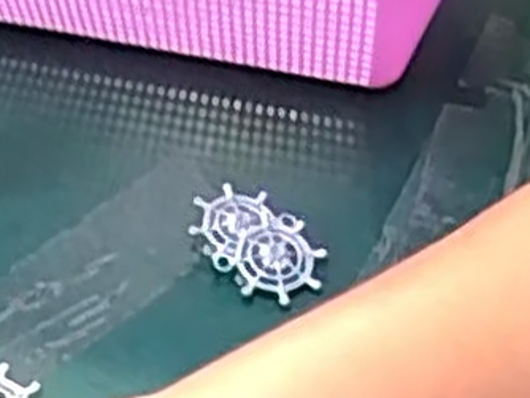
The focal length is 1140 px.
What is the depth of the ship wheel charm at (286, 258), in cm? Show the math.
Edges: (283, 213), (283, 307)
Real size ≈ 3.0 cm
Size in the image = 307 − 213 = 94 px
Depth = focal length × real size / size in the image = 1140 × 3.0 / 94 = 36.4 cm
